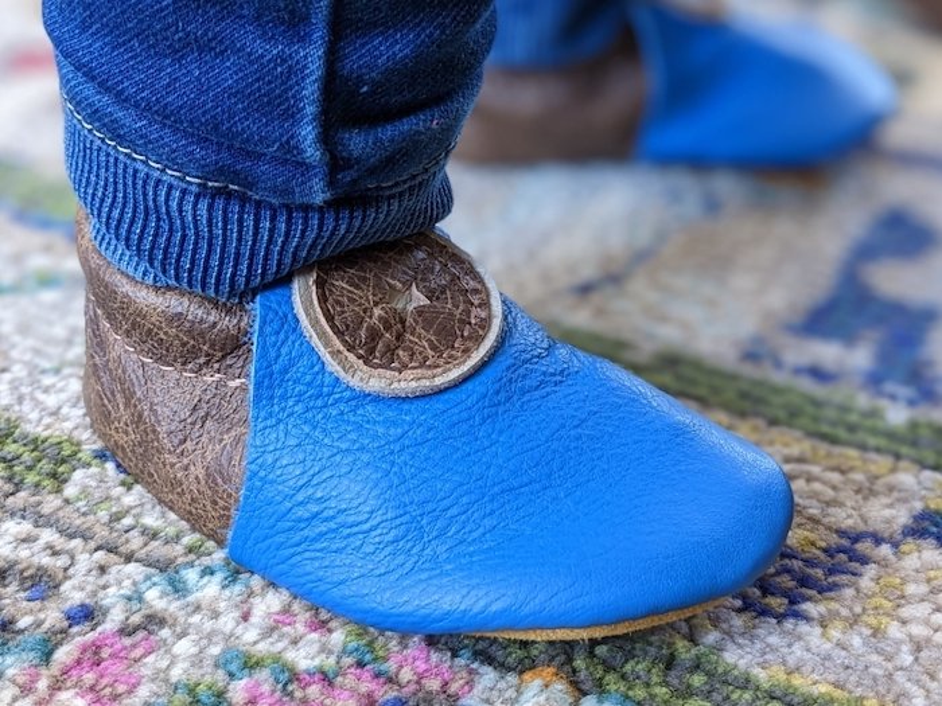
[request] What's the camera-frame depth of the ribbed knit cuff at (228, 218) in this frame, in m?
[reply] Estimated at 0.293m.
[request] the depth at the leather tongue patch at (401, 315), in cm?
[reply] Looks like 30.8cm.
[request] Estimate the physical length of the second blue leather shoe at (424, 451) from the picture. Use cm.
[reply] My estimate is 12.4cm.
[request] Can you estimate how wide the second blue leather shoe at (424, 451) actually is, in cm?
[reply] The second blue leather shoe at (424, 451): about 6.4cm.
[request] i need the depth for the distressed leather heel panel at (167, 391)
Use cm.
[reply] It's 31.5cm away.
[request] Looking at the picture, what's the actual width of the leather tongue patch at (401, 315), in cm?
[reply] About 3.6cm across.
